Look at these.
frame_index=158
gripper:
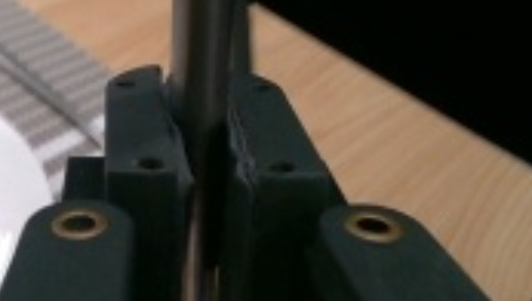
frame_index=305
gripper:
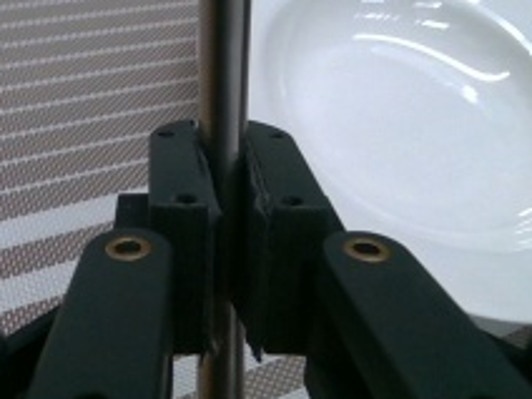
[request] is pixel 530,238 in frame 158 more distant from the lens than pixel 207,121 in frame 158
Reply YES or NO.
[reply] YES.
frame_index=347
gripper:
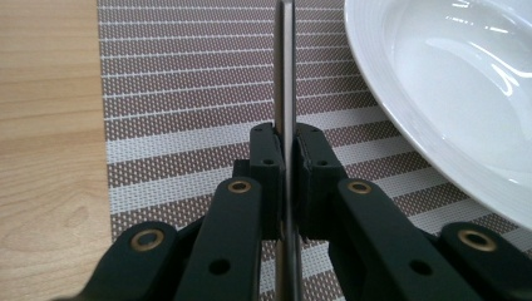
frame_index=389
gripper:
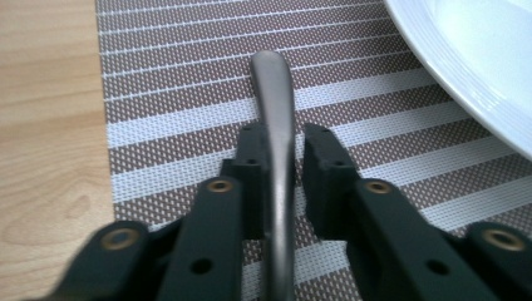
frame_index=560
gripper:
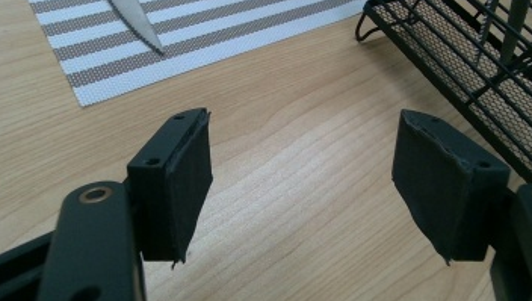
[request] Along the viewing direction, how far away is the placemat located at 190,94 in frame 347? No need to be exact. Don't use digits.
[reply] Fourteen centimetres.
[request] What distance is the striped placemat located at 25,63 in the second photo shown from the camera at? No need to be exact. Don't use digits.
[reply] Twenty-three centimetres.
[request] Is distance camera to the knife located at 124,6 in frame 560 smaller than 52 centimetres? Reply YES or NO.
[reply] YES.
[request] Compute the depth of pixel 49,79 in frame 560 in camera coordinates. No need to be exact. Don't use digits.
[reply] Nineteen centimetres.
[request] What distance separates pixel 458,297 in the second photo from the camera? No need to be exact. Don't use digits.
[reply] Nineteen centimetres.
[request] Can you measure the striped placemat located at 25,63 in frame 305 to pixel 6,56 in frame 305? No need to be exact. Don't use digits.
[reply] One centimetre.
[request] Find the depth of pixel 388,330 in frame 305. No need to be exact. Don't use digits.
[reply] Six centimetres.
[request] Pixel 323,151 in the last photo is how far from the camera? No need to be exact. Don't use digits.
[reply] Nineteen centimetres.
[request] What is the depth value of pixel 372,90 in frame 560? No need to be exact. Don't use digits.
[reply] Twenty-two centimetres.
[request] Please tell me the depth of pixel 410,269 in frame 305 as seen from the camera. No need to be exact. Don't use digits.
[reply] Seven centimetres.
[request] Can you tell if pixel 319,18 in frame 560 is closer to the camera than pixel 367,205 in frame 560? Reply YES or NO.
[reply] NO.
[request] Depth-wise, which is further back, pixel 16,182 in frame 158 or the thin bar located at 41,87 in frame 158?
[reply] The thin bar located at 41,87 in frame 158.
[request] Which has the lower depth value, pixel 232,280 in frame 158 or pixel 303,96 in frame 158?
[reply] Pixel 232,280 in frame 158.
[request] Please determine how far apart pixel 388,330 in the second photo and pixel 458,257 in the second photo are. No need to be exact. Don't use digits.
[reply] Sixteen centimetres.
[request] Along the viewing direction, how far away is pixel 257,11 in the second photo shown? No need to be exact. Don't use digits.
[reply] Twenty-four centimetres.
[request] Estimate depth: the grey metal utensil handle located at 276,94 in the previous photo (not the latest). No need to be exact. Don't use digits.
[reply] Eleven centimetres.
